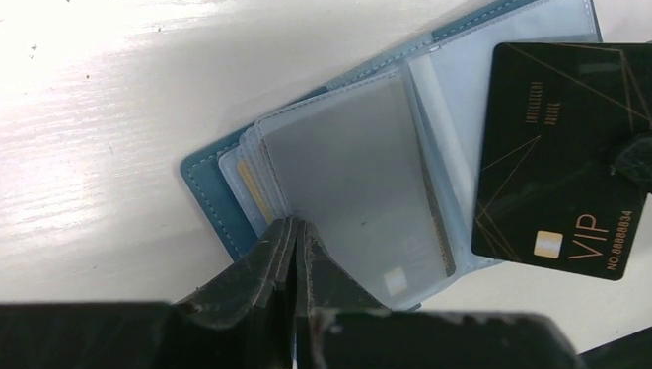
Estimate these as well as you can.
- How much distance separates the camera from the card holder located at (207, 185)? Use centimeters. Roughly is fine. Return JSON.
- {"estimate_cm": 15}
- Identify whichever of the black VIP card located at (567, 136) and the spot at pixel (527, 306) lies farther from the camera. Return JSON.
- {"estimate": "spot at pixel (527, 306)"}
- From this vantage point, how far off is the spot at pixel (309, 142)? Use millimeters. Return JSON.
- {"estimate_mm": 147}
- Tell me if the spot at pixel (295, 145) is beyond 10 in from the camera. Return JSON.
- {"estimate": false}
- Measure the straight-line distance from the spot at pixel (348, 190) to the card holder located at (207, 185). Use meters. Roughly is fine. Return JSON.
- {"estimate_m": 0.05}
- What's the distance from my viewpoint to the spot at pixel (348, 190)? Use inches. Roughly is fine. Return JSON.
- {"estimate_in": 6}
